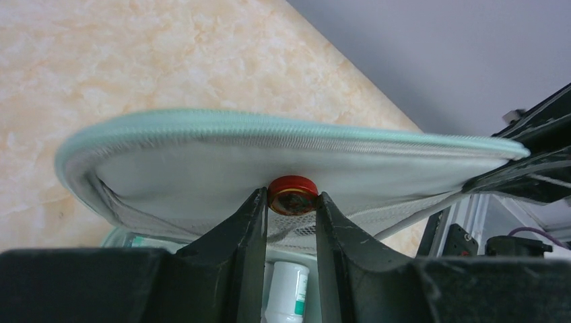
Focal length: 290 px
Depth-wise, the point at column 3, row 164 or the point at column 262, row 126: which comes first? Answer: point at column 262, row 126
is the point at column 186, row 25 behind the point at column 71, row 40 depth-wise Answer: Yes.
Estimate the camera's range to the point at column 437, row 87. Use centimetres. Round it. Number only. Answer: 63
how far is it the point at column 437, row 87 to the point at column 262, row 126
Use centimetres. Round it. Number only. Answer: 64
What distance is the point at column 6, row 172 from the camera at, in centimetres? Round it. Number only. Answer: 31
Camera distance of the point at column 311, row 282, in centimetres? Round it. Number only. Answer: 37
